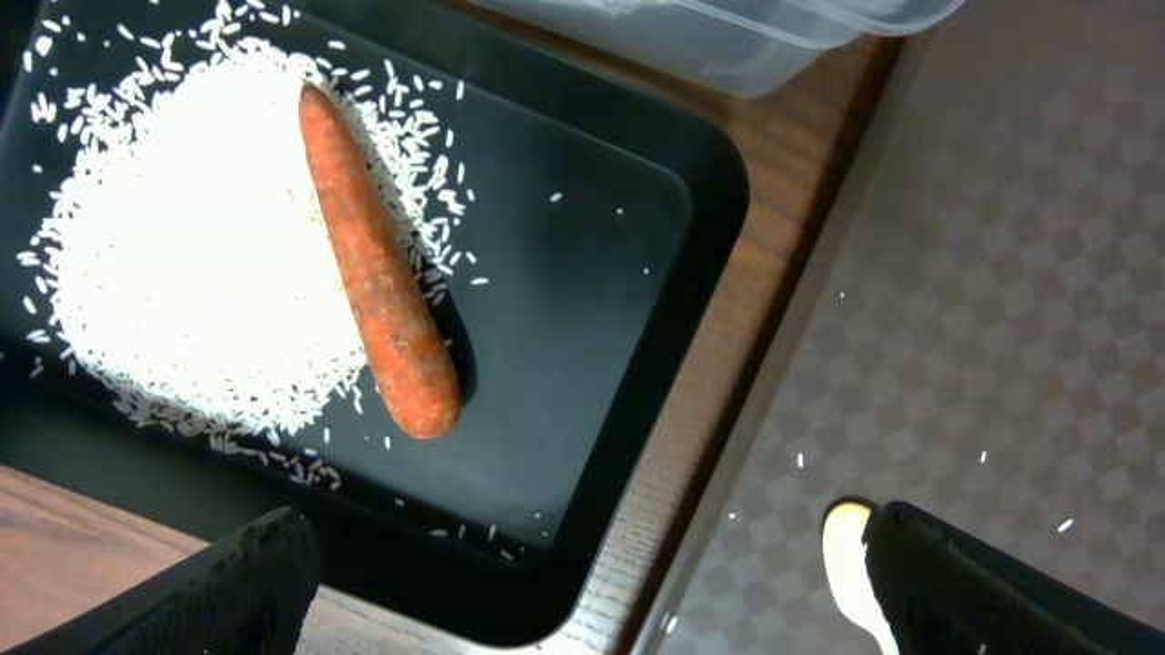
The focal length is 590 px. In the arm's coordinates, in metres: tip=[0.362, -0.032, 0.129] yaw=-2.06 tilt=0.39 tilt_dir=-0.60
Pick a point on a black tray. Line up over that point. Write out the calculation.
Black tray: pixel (572, 333)
Where the gripper would land: (567, 393)
Error right in the picture ≈ 0.002 m
Error up in the picture ≈ 0.022 m
Picture right, in the arm's axes = (cos(yaw), sin(yaw)) = (cos(-2.06), sin(-2.06)) = (-0.470, -0.883)
Picture up, in the arm's axes = (-sin(yaw), cos(yaw)) = (0.883, -0.470)
Move = error right × picture right + error up × picture up = 0.002 × (-0.470, -0.883) + 0.022 × (0.883, -0.470) = (0.018, -0.012) m
Target = tip + move = (0.362, -0.032) + (0.018, -0.012) = (0.380, -0.044) m
Distance to move = √(0.018² + (-0.012)²) = 0.022 m
Lined up to begin with (within 0.02 m)? 0.022 ≥ 0.02, so no
